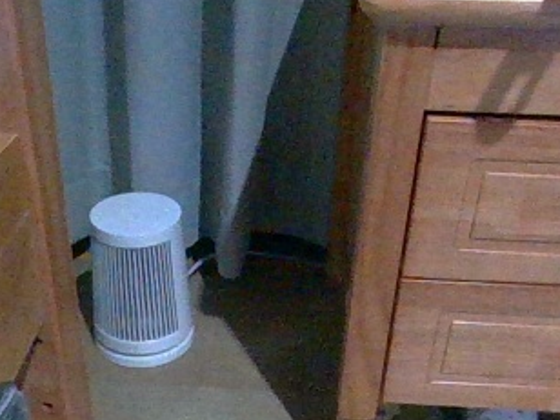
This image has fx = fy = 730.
width of the white slatted canister	4.5 in
the curtain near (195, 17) z distance from camera	32.4 in
the white slatted canister end-to-end length	8.5 in
